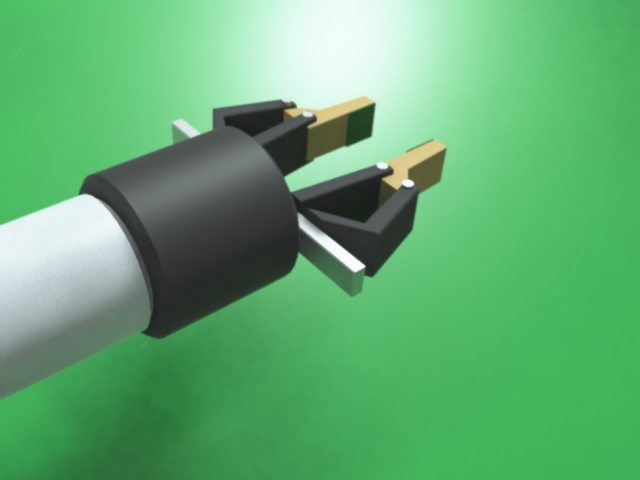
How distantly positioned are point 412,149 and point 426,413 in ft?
0.47

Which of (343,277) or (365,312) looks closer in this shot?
(343,277)

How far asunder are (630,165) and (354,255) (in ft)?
0.89

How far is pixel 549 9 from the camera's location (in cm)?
55.6

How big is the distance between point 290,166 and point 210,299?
0.307 feet

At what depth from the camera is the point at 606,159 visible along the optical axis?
20.11 inches

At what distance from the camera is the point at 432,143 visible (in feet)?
1.19

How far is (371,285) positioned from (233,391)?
9.4 cm

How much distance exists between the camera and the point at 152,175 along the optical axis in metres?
0.29

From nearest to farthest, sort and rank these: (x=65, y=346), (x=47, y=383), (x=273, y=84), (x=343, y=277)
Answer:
(x=65, y=346), (x=343, y=277), (x=47, y=383), (x=273, y=84)

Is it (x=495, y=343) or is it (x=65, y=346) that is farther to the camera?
(x=495, y=343)

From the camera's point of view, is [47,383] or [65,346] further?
[47,383]

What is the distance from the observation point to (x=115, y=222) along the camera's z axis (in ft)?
0.92

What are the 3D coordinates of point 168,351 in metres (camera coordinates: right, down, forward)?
(-0.074, 0.055, 0.406)

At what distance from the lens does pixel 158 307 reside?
0.29 metres

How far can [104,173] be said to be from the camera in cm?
29.4

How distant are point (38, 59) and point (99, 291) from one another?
0.24m

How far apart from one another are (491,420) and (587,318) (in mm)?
86

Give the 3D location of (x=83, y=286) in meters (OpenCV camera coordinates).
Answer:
(-0.077, 0.015, 0.270)

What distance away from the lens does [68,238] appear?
273mm

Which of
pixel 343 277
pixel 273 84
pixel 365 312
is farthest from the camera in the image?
pixel 273 84

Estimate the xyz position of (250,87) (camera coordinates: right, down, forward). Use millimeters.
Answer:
(-41, -89, 482)

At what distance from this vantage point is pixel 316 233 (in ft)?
1.03
